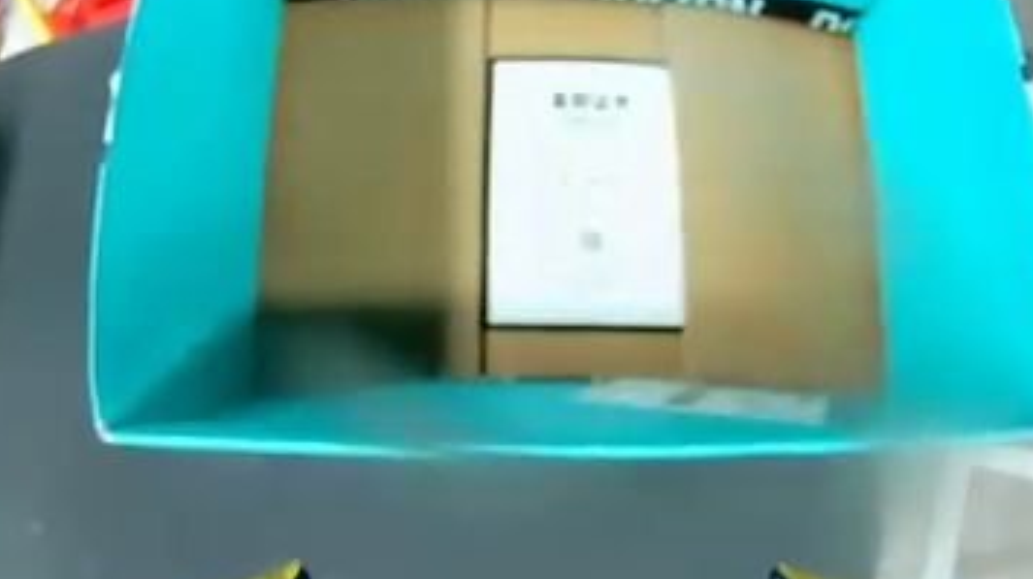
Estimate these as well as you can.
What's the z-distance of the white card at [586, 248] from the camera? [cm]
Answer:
Around 34.7 centimetres.
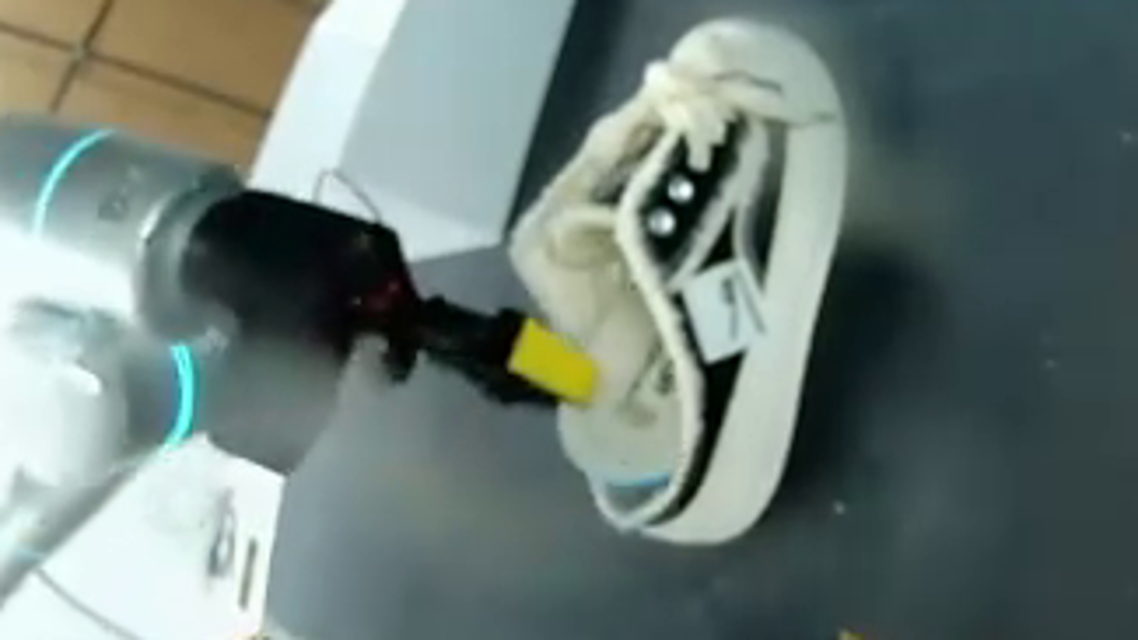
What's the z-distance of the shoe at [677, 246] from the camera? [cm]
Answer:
Around 27.9 centimetres.
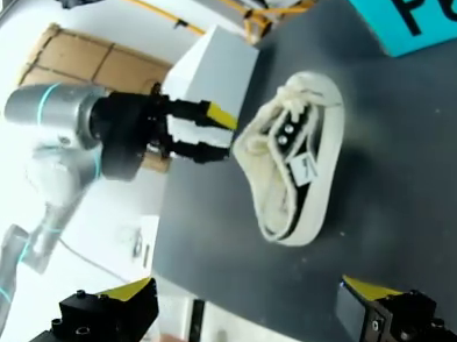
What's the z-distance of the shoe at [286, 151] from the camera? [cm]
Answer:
Around 27.9 centimetres.
